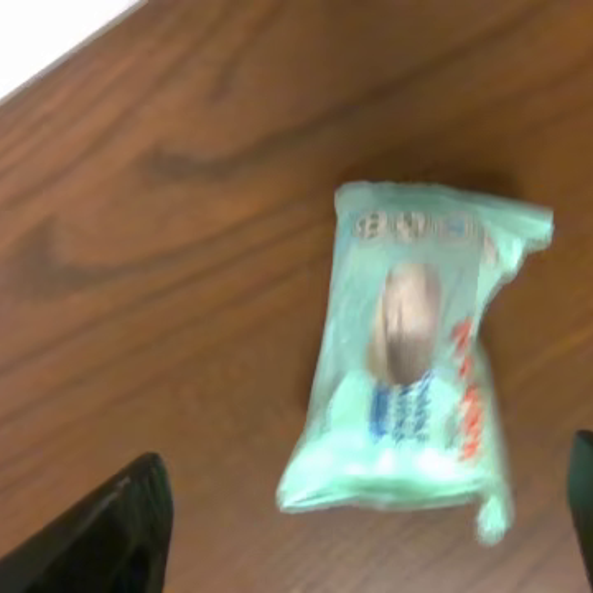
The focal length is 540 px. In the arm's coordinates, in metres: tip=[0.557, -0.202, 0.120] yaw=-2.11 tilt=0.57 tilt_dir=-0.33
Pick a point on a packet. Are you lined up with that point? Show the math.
Packet: pixel (397, 450)
Where the gripper would land: (387, 434)
Gap right in the picture ≈ 0.004 m
Gap up in the picture ≈ -0.005 m
Picture right, in the arm's axes = (cos(yaw), sin(yaw)) = (cos(-2.11), sin(-2.11)) = (-0.513, -0.858)
Picture up, in the arm's axes = (-sin(yaw), cos(yaw)) = (0.858, -0.513)
Move = gap right × picture right + gap up × picture up = 0.004 × (-0.513, -0.858) + (-0.005) × (0.858, -0.513) = (-0.006, -0.001) m
Target = tip + move = (0.557, -0.202) + (-0.006, -0.001) = (0.551, -0.203) m
Distance to move = √((-0.006)² + (-0.001)²) = 0.006 m
Lined up (within 0.02 m)? 0.006 < 0.02, so yes
